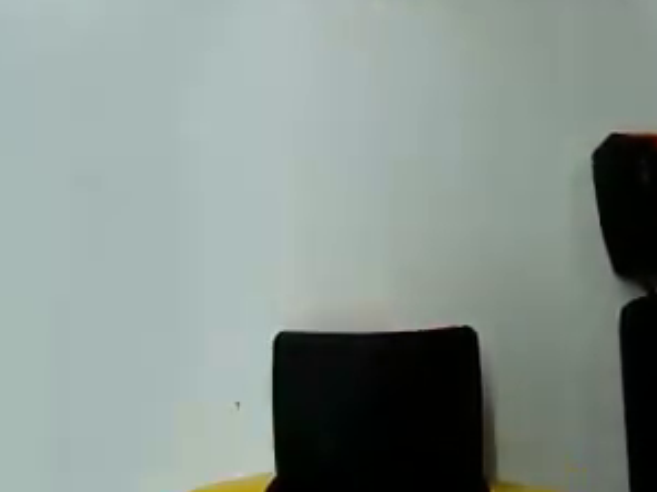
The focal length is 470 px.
In this picture, how far from the camera is the spot at pixel (401, 148)?
[A] 15.8 cm
[B] 10.6 cm
[C] 7.1 cm
[D] 4.8 cm
Answer:
[A]
In this picture, how far from the camera is the spot at pixel (392, 271)?
[A] 27.5 cm
[B] 14.4 cm
Answer:
[B]
is the camera less than 40 cm away from the spot at pixel (299, 66)
[A] Yes
[B] No
Answer:
[A]
Can you tell how far the spot at pixel (339, 115) is from the camera?
[A] 4.0 cm
[B] 16.5 cm
[C] 8.1 cm
Answer:
[B]
